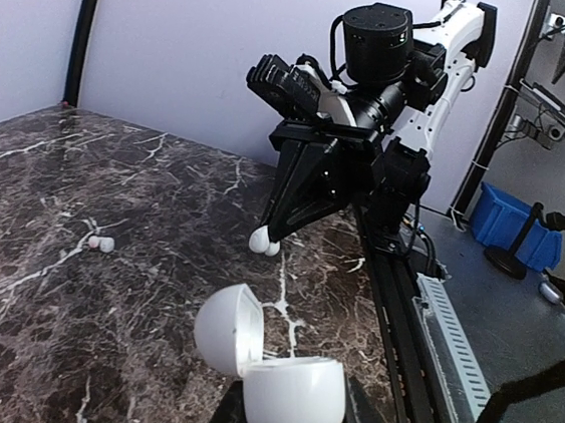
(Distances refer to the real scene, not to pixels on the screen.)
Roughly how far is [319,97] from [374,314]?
9.77 inches

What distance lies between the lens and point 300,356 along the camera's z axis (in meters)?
0.285

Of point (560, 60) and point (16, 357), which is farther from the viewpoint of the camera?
point (560, 60)

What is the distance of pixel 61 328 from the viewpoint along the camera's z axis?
0.222m

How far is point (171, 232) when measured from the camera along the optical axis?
0.390m

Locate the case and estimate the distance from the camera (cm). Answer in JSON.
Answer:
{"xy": [282, 399], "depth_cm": 6.4}

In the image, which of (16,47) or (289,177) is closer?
(289,177)

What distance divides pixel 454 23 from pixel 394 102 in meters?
0.203

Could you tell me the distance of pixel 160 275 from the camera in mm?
321

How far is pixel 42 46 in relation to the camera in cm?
56.6

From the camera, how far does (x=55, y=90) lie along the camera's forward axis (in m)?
0.679

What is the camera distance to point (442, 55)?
0.323 meters

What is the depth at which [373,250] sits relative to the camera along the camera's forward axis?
503 millimetres

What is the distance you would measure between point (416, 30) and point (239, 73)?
0.439 meters

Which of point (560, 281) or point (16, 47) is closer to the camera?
point (16, 47)

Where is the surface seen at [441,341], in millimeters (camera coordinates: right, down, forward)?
(183, 150, 350)

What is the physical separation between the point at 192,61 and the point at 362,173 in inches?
23.18

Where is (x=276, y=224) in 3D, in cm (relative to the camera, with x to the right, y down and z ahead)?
(-0.5, 0.9, 26.1)
